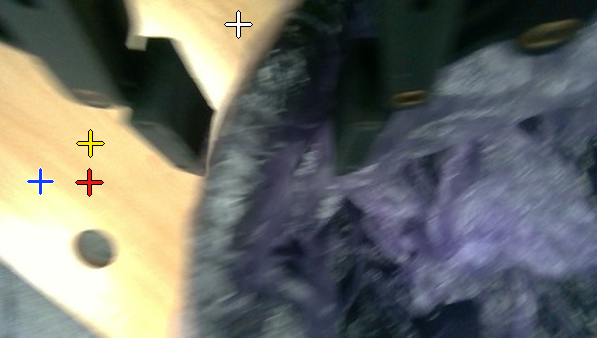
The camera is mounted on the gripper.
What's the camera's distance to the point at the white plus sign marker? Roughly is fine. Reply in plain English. Roughly 0.32 meters from the viewpoint.
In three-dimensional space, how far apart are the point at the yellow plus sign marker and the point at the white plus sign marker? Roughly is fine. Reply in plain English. Straight line: 0.21 meters.
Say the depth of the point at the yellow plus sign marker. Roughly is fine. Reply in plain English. Its depth is about 0.34 meters.
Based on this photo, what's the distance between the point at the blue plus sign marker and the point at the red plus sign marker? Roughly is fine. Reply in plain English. 0.06 meters or so.
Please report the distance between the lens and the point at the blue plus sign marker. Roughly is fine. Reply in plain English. That's 0.35 meters.
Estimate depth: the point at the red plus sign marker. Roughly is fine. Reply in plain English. About 0.35 meters.
